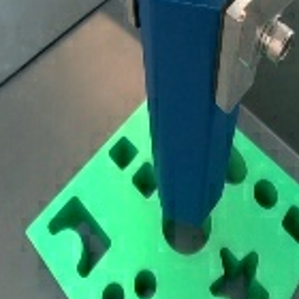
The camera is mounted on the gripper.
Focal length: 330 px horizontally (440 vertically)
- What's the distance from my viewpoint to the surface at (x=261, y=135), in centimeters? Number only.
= 45.9
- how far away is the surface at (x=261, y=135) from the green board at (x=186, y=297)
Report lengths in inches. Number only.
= 8.5
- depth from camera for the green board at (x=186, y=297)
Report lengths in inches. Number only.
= 12.9
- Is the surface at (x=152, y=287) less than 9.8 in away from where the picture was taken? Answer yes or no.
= No
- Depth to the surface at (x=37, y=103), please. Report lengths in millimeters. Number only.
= 493
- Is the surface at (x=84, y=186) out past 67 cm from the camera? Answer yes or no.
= No
